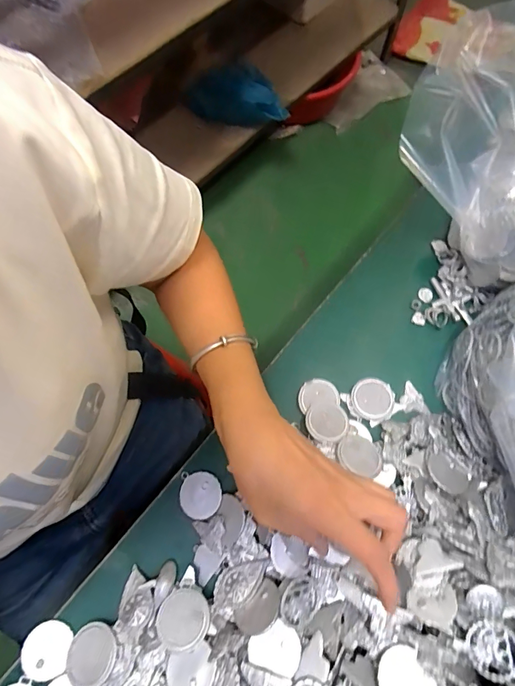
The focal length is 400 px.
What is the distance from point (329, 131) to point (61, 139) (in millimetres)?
1385

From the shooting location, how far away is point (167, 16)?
2.811ft

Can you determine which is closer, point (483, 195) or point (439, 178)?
point (439, 178)

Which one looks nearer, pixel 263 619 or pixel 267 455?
pixel 267 455

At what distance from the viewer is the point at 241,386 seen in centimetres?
29.3

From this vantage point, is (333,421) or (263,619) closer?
(263,619)

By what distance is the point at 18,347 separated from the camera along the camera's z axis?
0.710ft

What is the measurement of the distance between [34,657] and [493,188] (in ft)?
1.959

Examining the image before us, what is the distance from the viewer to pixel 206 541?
0.347m

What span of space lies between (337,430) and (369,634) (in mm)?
148

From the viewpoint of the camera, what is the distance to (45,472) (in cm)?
26.5

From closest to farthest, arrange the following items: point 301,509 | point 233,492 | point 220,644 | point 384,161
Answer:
point 301,509 < point 220,644 < point 233,492 < point 384,161

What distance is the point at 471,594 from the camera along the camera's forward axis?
0.298m

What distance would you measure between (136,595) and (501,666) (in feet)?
0.881

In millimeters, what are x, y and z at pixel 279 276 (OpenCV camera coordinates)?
(72, -216, 1279)

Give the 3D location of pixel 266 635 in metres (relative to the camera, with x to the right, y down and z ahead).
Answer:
(0.007, 0.214, 0.305)

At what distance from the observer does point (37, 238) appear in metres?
0.204

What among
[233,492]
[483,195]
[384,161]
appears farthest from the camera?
[384,161]

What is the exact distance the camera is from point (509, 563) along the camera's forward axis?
30.6cm

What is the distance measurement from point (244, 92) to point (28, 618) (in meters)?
1.126

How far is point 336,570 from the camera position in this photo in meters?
0.326

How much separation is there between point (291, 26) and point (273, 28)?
5.8 cm

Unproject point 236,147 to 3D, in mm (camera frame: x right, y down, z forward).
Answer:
(-59, -554, 1107)
